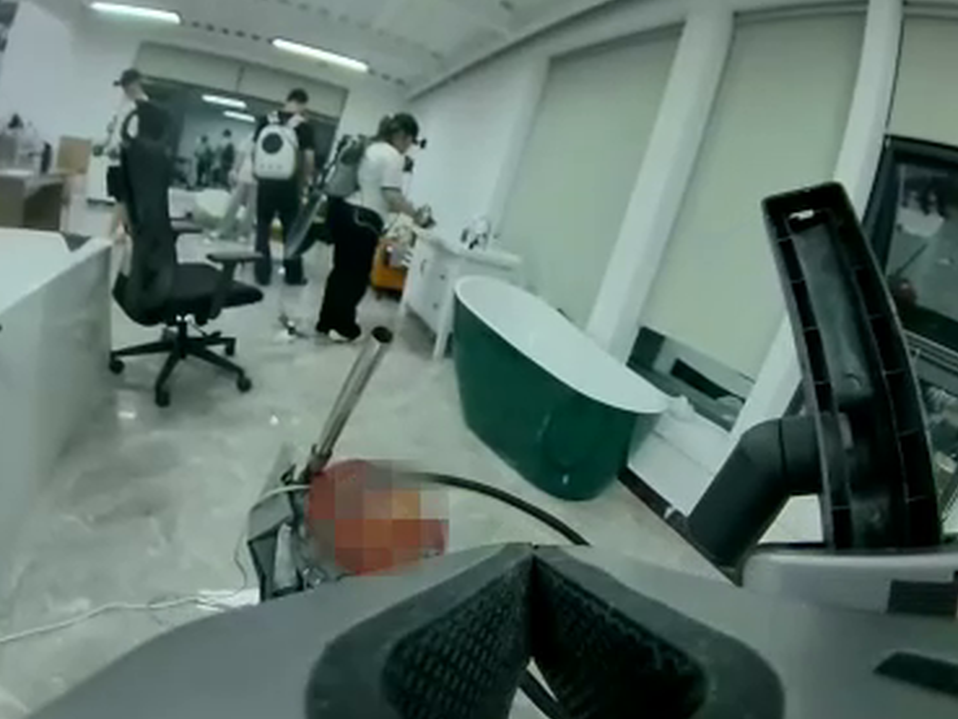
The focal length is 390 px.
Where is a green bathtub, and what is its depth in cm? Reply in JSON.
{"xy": [562, 390], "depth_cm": 147.3}
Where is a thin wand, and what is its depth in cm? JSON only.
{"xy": [338, 403], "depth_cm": 57.4}
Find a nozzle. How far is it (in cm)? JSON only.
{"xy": [855, 380], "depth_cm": 13.7}
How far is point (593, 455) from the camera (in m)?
1.535
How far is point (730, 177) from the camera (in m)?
1.712
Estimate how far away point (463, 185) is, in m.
3.660
